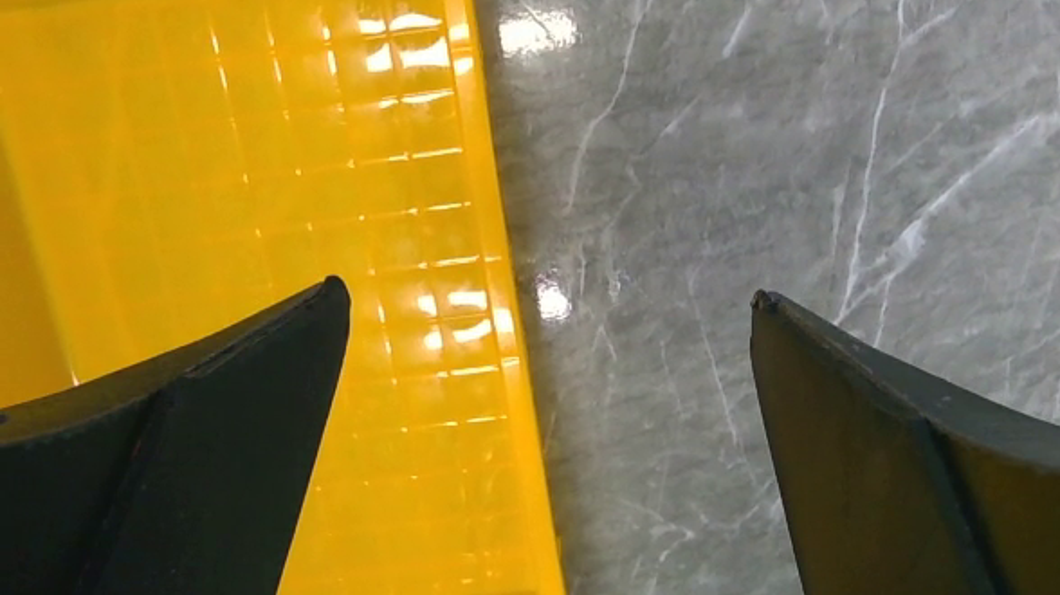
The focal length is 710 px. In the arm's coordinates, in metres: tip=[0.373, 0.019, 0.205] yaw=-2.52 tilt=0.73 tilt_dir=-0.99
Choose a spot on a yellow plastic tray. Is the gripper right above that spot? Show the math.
Yellow plastic tray: at (242, 85)
Where the gripper would land: (553, 195)
Error right in the image ≈ -0.144 m
Error up in the image ≈ 0.051 m
Image right, in the arm's axes = (cos(yaw), sin(yaw)) = (cos(-2.52), sin(-2.52)) = (-0.813, -0.582)
Image up, in the arm's axes = (-sin(yaw), cos(yaw)) = (0.582, -0.813)
Move = error right × image right + error up × image up = -0.144 × (-0.813, -0.582) + 0.051 × (0.582, -0.813) = (0.147, 0.042) m
Goal = tip + move = (0.373, 0.019) + (0.147, 0.042) = (0.520, 0.061) m
Distance to move = √(0.147² + 0.042²) = 0.153 m
Lined up (within 0.02 m)? 0.153 ≥ 0.02, so no
